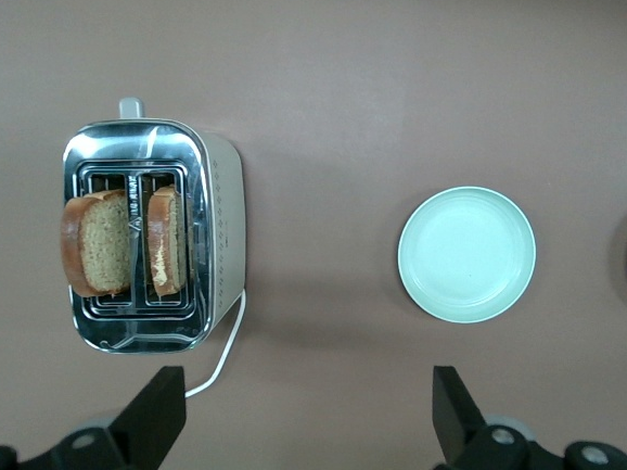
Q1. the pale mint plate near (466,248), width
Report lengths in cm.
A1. Approx. 19.8 cm.

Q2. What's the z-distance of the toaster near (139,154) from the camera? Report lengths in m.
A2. Approx. 0.427 m.

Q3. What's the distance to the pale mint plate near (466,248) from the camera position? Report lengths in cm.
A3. Approx. 61.8 cm.

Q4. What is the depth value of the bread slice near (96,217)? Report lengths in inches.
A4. Approx. 16.2 in.

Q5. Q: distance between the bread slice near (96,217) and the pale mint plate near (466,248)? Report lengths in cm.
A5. Approx. 47.8 cm.

